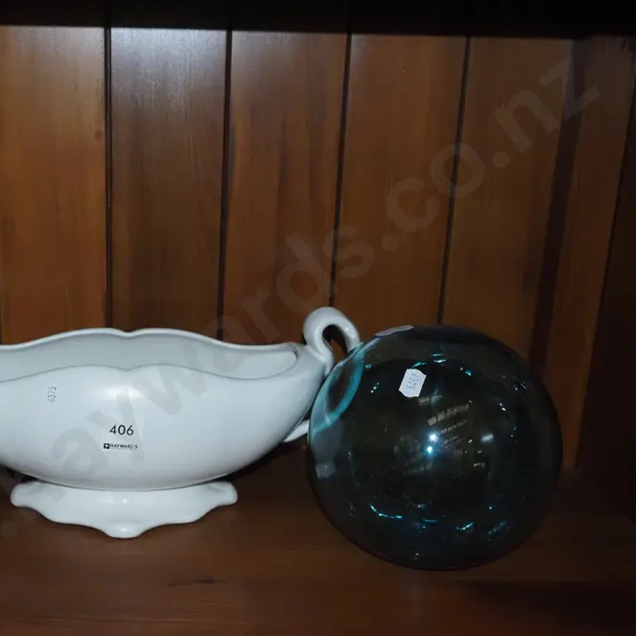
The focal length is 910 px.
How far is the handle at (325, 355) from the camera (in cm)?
67.6
